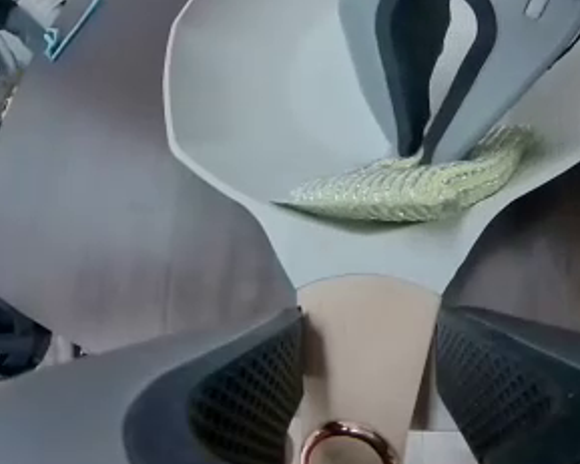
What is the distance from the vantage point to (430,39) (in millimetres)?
120

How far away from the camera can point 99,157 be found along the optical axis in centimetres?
38.1

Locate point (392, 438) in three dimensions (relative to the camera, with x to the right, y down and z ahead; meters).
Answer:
(0.031, 0.073, 0.095)

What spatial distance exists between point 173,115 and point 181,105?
0.56 inches

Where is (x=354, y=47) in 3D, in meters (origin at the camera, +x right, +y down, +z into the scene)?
(0.026, -0.083, 0.119)

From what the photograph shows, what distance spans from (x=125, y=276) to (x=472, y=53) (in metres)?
0.347

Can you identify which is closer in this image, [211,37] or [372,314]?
[372,314]

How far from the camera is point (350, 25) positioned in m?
0.112

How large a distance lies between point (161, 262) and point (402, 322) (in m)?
0.249

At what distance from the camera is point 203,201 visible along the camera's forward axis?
284 mm

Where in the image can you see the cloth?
(406, 187)

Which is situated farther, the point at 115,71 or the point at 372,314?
the point at 115,71

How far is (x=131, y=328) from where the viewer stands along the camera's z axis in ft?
0.983

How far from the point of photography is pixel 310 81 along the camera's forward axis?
247 millimetres

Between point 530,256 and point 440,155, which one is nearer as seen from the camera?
point 440,155

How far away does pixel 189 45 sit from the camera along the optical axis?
21.0cm

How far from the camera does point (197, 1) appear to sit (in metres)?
0.208

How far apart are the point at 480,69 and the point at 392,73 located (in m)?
0.040
